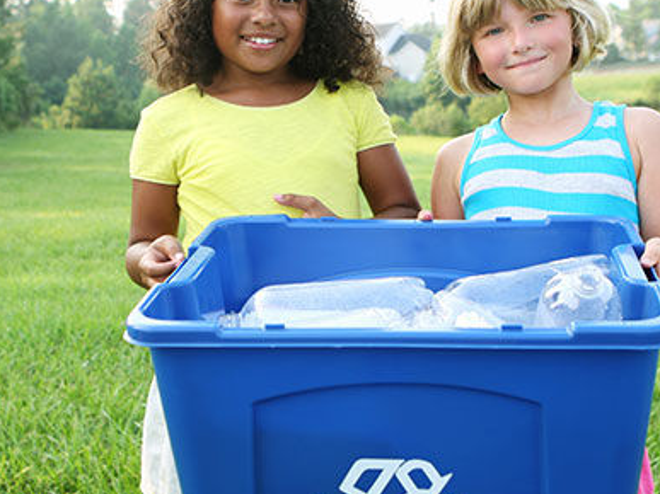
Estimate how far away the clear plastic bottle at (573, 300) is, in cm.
120.1
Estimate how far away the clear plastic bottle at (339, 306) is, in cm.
134.3
